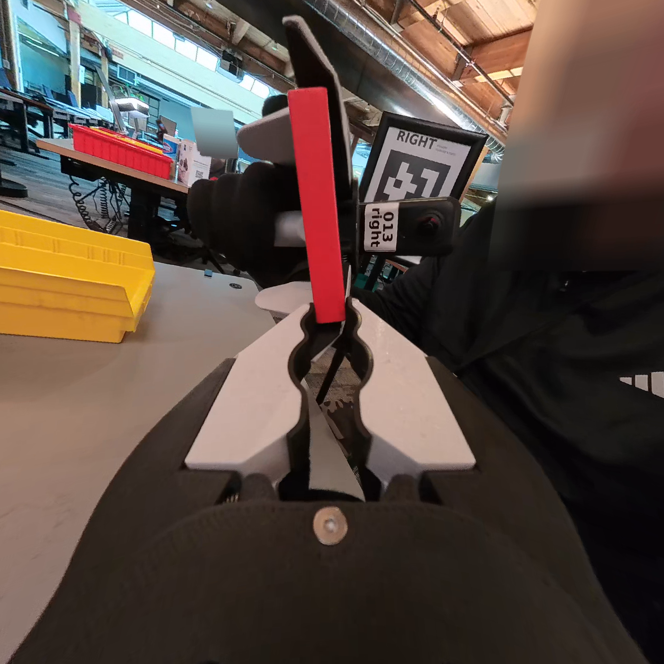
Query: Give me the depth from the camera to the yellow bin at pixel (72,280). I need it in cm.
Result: 34.9 cm
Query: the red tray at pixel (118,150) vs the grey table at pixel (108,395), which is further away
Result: the red tray
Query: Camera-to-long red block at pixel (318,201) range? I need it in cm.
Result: 11.3 cm
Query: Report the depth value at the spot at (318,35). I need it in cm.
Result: 335.9 cm
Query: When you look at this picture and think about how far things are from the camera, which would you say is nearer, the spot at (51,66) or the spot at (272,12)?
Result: the spot at (272,12)
